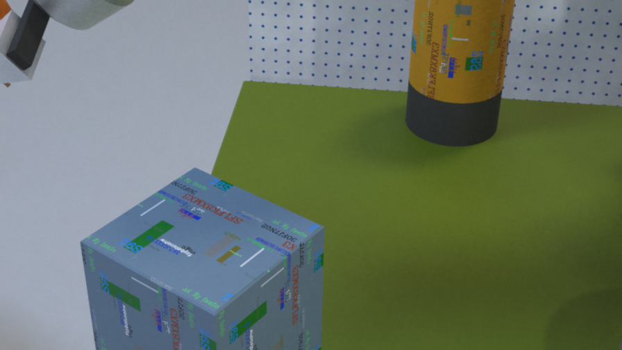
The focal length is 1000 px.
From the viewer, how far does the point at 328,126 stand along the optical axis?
82.1 cm

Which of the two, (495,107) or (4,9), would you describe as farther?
(495,107)

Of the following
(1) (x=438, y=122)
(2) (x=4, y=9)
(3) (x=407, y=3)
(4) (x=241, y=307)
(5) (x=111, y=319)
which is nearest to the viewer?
(4) (x=241, y=307)

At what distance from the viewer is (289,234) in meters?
0.39

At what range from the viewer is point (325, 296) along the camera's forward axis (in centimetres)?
64.7

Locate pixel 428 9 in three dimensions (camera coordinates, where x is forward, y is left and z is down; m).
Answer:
(0.747, -0.088, -0.124)

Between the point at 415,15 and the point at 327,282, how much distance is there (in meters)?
0.23

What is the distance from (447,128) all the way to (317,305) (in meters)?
0.40

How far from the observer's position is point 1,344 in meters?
1.80

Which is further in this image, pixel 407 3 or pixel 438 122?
pixel 407 3

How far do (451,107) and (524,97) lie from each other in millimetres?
214

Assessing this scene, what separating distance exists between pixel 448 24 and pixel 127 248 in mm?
423

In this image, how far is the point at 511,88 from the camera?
3.163 feet

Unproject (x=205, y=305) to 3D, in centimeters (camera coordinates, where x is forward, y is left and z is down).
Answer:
(35.6, 3.8, 4.7)

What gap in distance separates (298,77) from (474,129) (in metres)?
0.25

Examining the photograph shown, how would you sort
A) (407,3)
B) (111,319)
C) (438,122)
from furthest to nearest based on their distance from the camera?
(407,3) → (438,122) → (111,319)

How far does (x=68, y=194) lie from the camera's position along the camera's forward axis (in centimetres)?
219.5

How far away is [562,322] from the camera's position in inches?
24.77

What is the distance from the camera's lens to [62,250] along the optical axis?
6.665 feet

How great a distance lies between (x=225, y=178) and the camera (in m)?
0.76

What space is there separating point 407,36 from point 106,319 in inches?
23.69

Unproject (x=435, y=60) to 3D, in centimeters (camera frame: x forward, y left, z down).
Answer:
(76.3, -9.5, -8.7)

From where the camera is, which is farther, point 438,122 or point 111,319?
point 438,122
